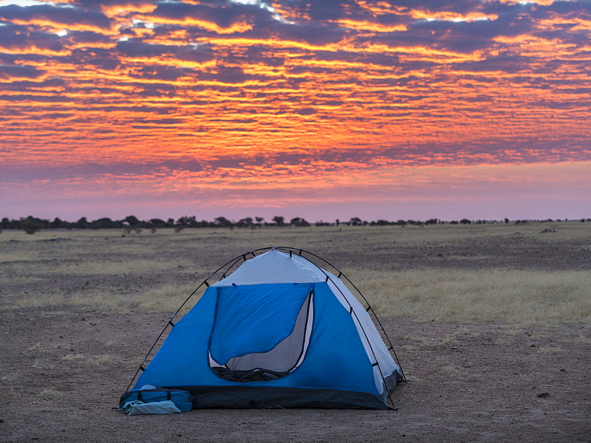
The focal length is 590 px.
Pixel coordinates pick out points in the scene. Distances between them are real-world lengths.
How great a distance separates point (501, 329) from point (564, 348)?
7.22 ft

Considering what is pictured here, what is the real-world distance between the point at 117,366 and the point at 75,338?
3.16 m

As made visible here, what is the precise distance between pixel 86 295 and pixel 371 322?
1393 centimetres

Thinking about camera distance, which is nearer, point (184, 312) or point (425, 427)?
point (425, 427)

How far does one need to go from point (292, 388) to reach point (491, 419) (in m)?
2.80

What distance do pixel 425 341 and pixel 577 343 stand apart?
3.10 m

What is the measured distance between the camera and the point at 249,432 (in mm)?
7505

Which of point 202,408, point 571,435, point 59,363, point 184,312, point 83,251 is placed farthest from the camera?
point 83,251

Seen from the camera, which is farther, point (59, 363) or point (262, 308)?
point (59, 363)

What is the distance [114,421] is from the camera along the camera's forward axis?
8026mm

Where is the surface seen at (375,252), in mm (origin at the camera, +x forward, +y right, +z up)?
(39159, 5295, -2040)

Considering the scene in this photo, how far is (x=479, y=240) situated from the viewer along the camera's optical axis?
47928 mm

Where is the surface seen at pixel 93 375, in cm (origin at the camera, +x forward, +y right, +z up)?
(1072, -368, -279)

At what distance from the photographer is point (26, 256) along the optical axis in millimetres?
41218

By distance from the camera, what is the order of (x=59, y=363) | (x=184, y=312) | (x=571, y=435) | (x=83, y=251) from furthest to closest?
(x=83, y=251), (x=184, y=312), (x=59, y=363), (x=571, y=435)

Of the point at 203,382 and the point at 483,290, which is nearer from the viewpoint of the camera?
the point at 203,382

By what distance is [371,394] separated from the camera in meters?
8.58

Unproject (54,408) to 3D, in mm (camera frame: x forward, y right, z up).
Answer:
(8654, -3534, -2751)

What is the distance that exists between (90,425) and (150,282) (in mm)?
17298

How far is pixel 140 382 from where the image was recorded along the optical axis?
9105mm

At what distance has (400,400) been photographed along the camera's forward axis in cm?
893

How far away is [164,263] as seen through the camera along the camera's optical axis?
3454 cm

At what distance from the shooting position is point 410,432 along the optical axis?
734 centimetres
